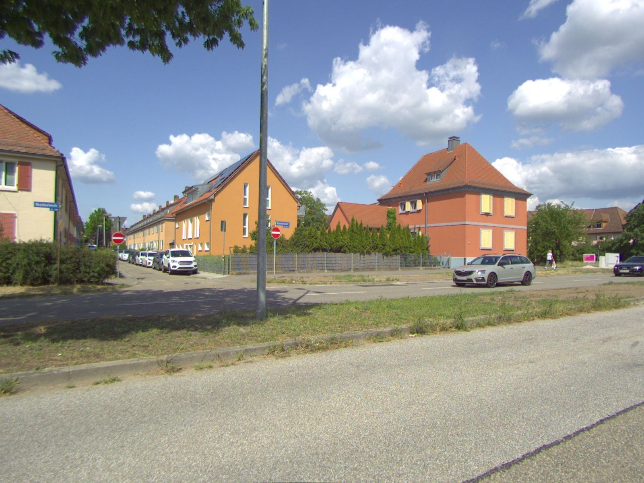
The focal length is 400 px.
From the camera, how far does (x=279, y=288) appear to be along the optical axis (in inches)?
591

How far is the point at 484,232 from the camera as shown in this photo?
3301 centimetres

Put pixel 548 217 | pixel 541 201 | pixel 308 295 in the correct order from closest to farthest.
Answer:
1. pixel 308 295
2. pixel 548 217
3. pixel 541 201

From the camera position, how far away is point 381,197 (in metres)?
39.9

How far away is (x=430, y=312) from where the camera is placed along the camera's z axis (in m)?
7.97

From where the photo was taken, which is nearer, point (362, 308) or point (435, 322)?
point (435, 322)

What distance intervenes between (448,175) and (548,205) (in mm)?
14311

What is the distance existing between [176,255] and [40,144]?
9.50m

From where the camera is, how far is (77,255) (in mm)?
15355

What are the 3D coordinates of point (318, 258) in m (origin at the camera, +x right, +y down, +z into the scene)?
(-0.25, 1.06, 26.47)

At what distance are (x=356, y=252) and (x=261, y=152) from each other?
21.0m

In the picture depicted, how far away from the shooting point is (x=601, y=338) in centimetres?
672

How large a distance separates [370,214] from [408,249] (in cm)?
652

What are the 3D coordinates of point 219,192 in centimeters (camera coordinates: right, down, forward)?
(-983, -448, 3738)

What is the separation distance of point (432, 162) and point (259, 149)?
3186 cm

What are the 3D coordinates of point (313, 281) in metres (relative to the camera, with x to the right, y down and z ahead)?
(-0.39, 1.81, 18.40)

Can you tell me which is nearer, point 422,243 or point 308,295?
point 308,295

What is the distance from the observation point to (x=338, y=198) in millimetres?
36095

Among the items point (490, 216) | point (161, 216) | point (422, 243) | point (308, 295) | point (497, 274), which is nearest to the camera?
point (308, 295)

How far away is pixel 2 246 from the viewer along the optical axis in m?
14.1

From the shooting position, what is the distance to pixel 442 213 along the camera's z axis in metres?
33.5

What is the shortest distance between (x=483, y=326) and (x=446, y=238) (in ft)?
87.9

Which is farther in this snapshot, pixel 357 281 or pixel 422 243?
pixel 422 243
